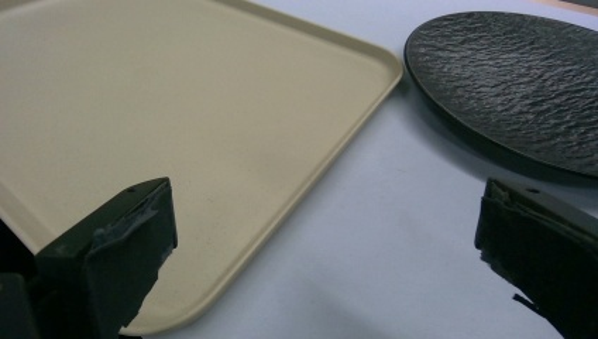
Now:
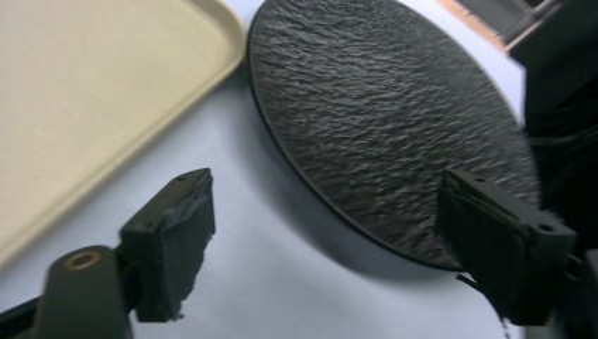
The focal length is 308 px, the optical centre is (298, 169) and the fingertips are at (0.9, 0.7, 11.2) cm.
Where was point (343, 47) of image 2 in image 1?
[471, 55]
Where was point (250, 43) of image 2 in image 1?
[407, 61]
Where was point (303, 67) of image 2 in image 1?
[445, 72]
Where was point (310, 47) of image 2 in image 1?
[447, 59]
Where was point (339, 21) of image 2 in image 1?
[463, 39]
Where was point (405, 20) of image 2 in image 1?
[523, 24]
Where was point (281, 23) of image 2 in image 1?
[422, 48]
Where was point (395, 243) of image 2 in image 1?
[565, 167]
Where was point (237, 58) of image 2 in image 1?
[399, 74]
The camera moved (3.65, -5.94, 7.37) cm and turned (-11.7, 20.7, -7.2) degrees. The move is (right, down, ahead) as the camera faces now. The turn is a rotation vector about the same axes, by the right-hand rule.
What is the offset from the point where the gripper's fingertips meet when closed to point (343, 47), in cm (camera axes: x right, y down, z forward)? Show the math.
Same point in image 1: (471, 55)
Lens distortion: small
With the camera's turn undone = (471, 55) rotated by (11.7, -20.7, 7.2) degrees = (369, 14)
Shift in y = 14 − 47 = -33 px
Pixels from centre = 14 − 169 = -155 px
Depth = (focal length × move down − pixels from centre × move ahead) / shift = (308 × (-5.94) − (-155) × 7.37) / (-33) = (-1829.52 − (-1142.35)) / (-33) = -687.17 / (-33) = 20.8 cm
Right of the camera = (x − centre x) × depth / focal length = (343 − 298) × 20.8 / 308 = 3.0 cm
Down from the camera = (y − centre y) × depth / focal length = (47 − 169) × 20.8 / 308 = -8.2 cm
Offset = (right, down, depth) − fingertips = (3.0, -8.2, 20.8) − (0.9, 0.7, 11.2) = (2.1, -8.9, 9.6) cm
Between the fingers? no
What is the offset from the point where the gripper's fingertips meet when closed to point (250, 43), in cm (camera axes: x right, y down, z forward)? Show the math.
Same point in image 1: (407, 61)
Lens distortion: small
With the camera's turn undone = (407, 61) rotated by (11.7, -20.7, 7.2) degrees = (313, 3)
Shift in x = 313 − 250 = 63 px
Pixels from centre = 313 − 298 = 15 px
Depth = (focal length × move right − pixels from centre × move ahead) / shift = (308 × 3.65 − 15 × 7.37) / 63 = (1124.2 − 110.55) / 63 = 1013.65 / 63 = 16.1 cm
Right of the camera = (x − centre x) × depth / focal length = (250 − 298) × 16.1 / 308 = -2.5 cm
Down from the camera = (y − centre y) × depth / focal length = (43 − 169) × 16.1 / 308 = -6.6 cm
Offset = (right, down, depth) − fingertips = (-2.5, -6.6, 16.1) − (0.9, 0.7, 11.2) = (-3.4, -7.3, 4.9) cm
Between the fingers? no
